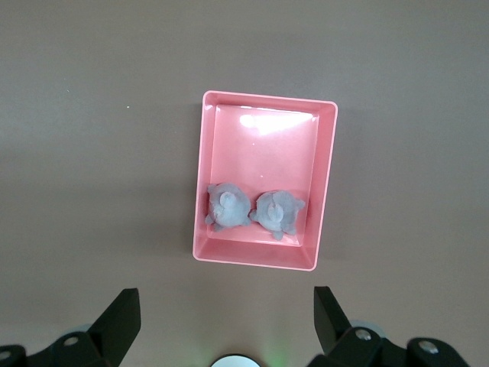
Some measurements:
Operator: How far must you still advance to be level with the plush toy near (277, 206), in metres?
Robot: Close to 0.417 metres.
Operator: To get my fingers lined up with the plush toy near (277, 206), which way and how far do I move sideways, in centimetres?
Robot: Around 7.6 centimetres right.
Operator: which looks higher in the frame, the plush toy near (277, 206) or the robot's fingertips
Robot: The plush toy near (277, 206) is higher in the frame.
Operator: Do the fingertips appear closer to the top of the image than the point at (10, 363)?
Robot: Yes.
